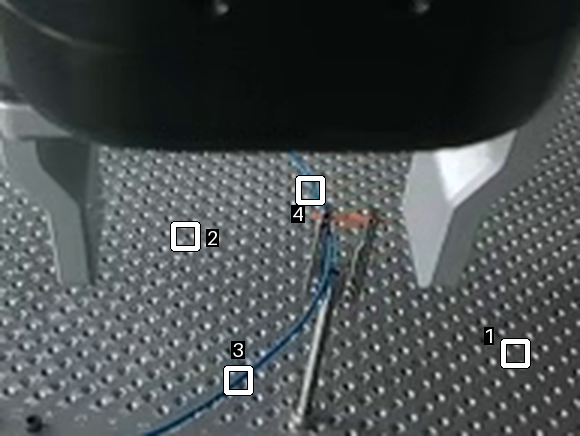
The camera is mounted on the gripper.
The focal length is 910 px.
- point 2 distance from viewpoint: 71.8 cm
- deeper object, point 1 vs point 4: point 4
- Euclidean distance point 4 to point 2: 13.1 cm
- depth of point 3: 59.5 cm
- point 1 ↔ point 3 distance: 20.4 cm
